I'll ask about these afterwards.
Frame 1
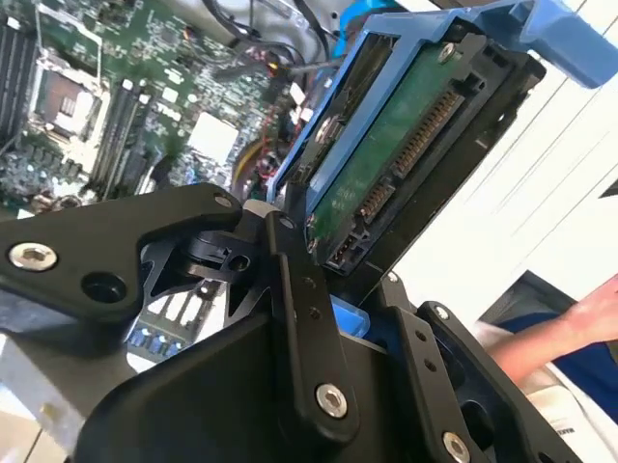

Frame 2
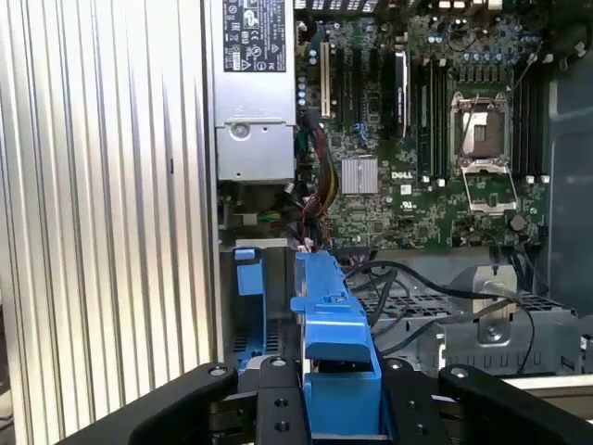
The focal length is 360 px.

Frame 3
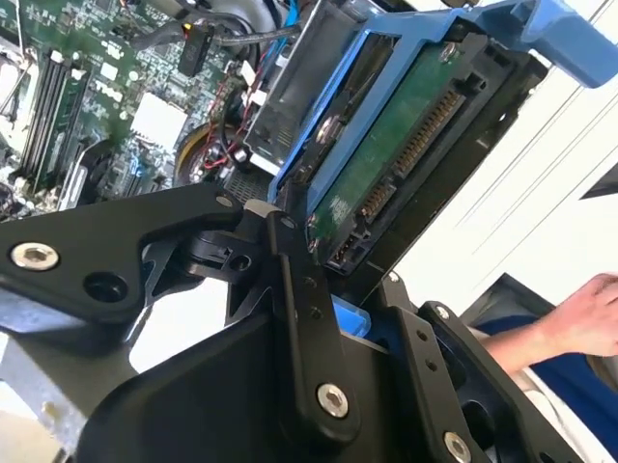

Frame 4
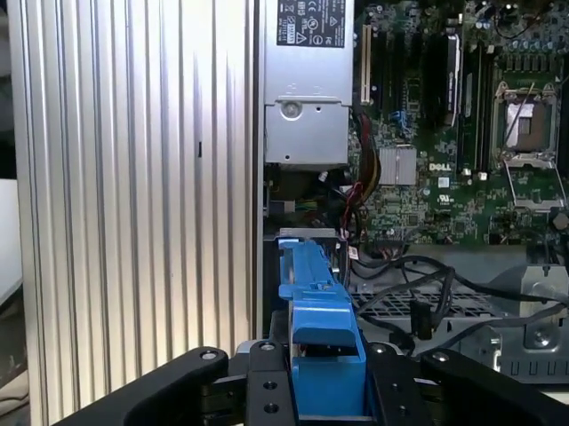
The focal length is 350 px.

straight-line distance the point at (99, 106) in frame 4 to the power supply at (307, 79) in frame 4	29.7 cm
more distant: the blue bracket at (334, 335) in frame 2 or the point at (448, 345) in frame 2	the point at (448, 345) in frame 2
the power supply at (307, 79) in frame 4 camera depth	25.8 cm
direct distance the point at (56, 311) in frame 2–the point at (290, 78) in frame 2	41.8 cm
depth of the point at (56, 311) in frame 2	46.4 cm
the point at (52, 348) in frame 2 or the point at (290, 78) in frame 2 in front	the point at (290, 78) in frame 2
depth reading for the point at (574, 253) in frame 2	42.4 cm
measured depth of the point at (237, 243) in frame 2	31.1 cm
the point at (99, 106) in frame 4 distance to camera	42.3 cm
